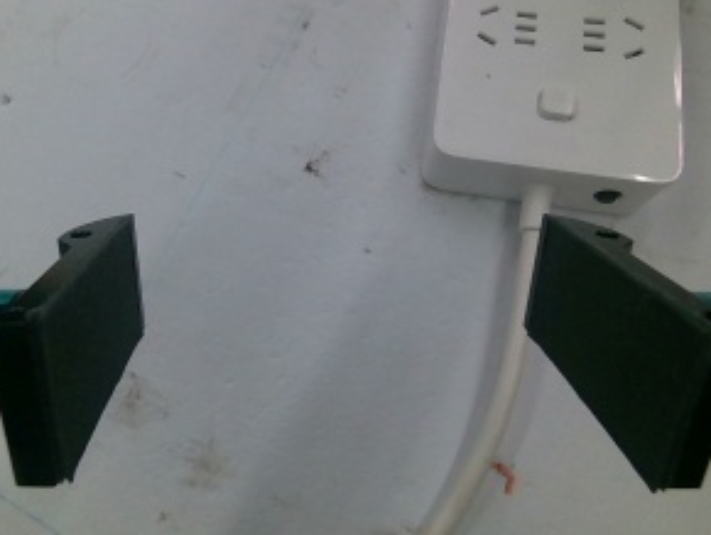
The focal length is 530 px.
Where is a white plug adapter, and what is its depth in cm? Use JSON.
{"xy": [560, 79], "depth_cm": 19.8}
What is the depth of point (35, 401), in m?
0.072
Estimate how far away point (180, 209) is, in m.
0.229
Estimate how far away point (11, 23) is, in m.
0.274
